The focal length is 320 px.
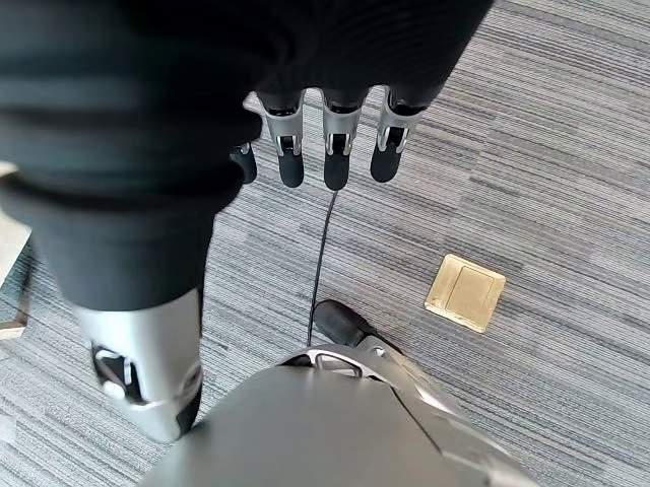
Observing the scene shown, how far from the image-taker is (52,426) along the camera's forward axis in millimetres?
615

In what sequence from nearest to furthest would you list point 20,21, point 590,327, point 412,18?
point 20,21, point 412,18, point 590,327

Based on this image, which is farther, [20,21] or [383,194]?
[383,194]

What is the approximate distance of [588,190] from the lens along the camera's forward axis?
528 millimetres

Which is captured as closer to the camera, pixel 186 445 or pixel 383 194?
pixel 186 445

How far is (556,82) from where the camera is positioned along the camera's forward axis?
0.542m

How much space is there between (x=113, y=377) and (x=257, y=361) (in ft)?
1.709

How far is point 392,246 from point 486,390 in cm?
28.0

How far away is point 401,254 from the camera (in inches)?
21.80

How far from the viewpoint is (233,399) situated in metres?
0.097

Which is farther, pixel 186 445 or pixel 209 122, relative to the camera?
pixel 186 445

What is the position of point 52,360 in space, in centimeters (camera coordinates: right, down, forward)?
(-50.5, 20.1, 62.9)

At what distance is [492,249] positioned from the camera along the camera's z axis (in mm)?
540

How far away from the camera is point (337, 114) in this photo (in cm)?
14.6

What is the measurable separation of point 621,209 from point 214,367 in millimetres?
734

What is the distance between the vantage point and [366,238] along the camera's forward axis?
56.4 cm

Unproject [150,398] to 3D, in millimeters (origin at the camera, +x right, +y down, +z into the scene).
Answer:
(-34, 30, 68)

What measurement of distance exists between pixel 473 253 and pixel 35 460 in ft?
2.990

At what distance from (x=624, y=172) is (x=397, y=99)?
634 millimetres

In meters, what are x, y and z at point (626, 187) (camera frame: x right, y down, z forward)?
(0.519, -0.117, 0.521)

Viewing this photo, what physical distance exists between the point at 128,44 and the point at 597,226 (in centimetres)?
69.4

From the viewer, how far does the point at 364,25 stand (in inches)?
2.45

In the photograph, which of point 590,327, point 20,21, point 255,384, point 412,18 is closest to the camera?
point 20,21
